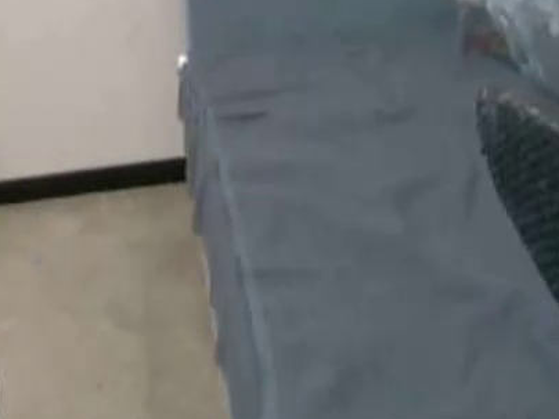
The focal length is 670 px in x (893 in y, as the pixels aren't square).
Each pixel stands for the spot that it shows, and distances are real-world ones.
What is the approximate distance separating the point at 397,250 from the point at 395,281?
0.136 ft

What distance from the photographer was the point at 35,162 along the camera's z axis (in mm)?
1584

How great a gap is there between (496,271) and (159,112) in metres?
1.184

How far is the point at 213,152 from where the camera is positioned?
78.1cm

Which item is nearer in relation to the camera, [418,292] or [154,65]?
[418,292]

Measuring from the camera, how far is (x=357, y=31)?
1360 millimetres

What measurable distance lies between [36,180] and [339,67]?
2.789ft

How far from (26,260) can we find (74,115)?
1.139ft

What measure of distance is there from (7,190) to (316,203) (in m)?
1.157

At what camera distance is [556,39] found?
0.786 meters

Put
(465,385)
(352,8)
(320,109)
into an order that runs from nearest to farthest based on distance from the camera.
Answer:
(465,385) < (320,109) < (352,8)

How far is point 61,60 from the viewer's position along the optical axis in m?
1.527

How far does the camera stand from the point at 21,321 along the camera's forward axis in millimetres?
1147

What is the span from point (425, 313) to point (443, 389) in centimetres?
7.2

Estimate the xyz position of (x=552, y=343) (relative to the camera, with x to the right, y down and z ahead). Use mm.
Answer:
(166, 61, 470)

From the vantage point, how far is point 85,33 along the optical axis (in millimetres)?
1523

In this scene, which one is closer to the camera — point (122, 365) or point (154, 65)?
point (122, 365)

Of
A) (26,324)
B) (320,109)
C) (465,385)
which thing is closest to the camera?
(465,385)

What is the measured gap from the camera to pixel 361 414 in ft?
1.346

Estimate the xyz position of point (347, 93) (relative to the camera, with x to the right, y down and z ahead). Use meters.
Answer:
(0.091, -0.124, 0.974)

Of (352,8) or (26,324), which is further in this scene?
(352,8)

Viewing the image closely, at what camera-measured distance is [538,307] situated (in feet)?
1.652

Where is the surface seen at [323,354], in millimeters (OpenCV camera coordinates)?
(25, 69, 457)
